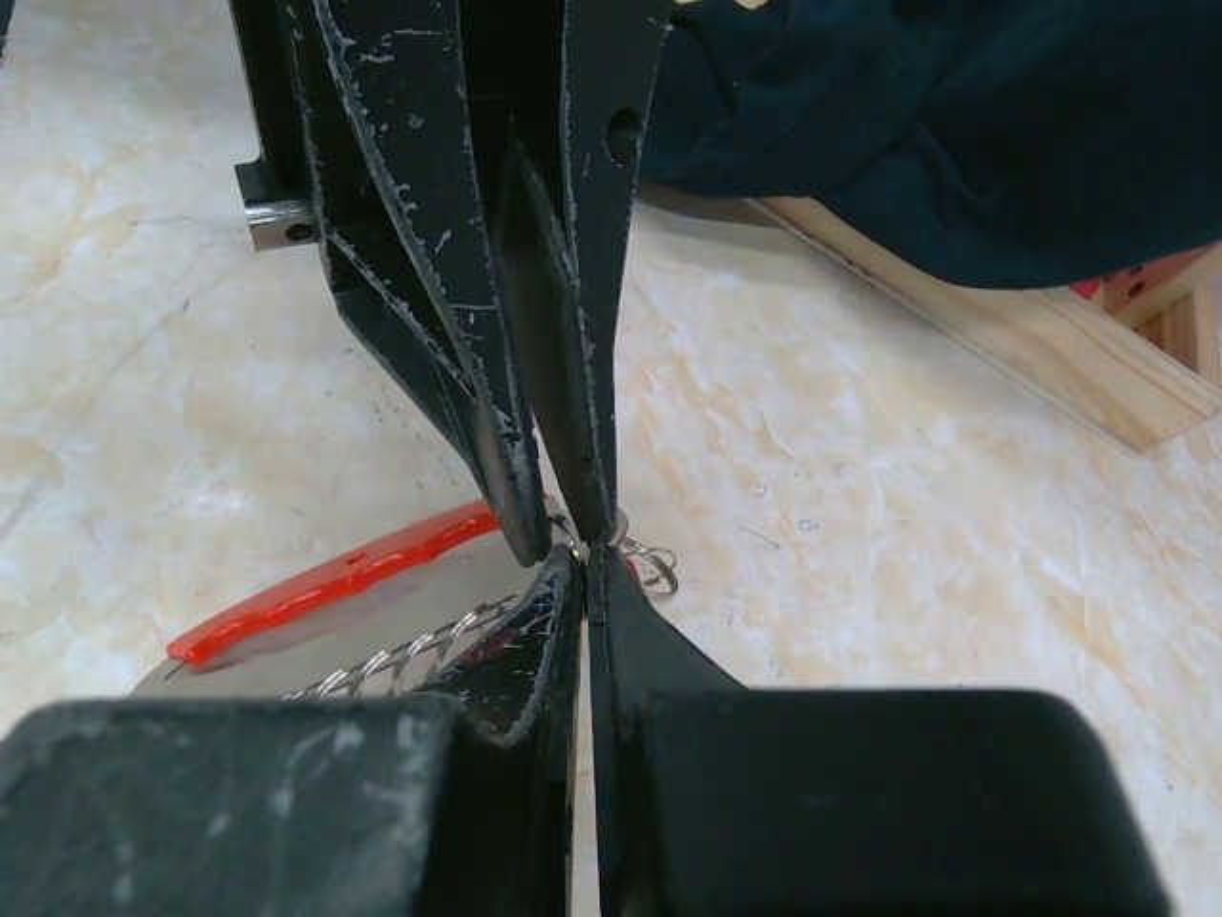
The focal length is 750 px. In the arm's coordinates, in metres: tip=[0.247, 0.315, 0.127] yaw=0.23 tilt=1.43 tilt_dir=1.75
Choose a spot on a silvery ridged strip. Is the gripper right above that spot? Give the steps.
Silvery ridged strip: at (411, 658)
Where the gripper would land: (467, 699)
Offset right in the image ≈ -0.019 m
Offset up in the image ≈ 0.010 m
Image right, in the arm's axes = (cos(yaw), sin(yaw)) = (cos(0.23), sin(0.23)) = (0.974, 0.228)
Image up, in the arm's axes = (-sin(yaw), cos(yaw)) = (-0.228, 0.974)
Move = offset right × image right + offset up × image up = -0.019 × (0.974, 0.228) + 0.010 × (-0.228, 0.974) = (-0.021, 0.005) m
New position = tip + move = (0.247, 0.315) + (-0.021, 0.005) = (0.226, 0.320) m
Distance to move = √((-0.021)² + 0.005²) = 0.022 m
Lined up (within 0.02 m)? 0.022 ≥ 0.02, so no
